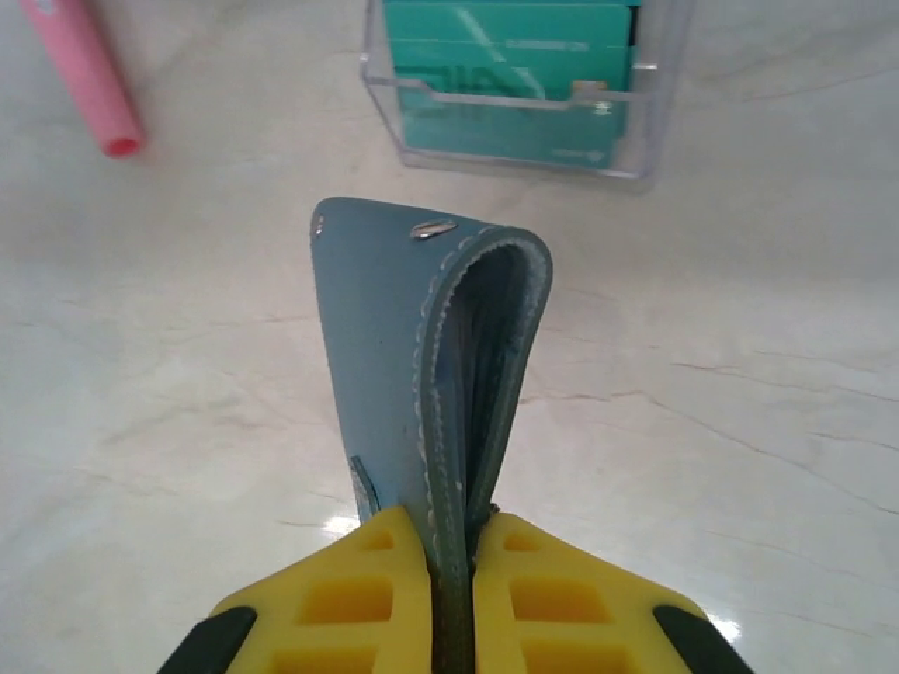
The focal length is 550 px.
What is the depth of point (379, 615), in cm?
7.1
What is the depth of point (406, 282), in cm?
8.0
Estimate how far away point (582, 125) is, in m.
0.191
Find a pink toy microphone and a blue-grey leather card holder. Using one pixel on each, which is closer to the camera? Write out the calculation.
Pink toy microphone: at (63, 24), depth: about 28.1 cm
Blue-grey leather card holder: at (431, 298), depth: about 7.5 cm
Compare the depths: 7.5 < 28.1
Closer: blue-grey leather card holder
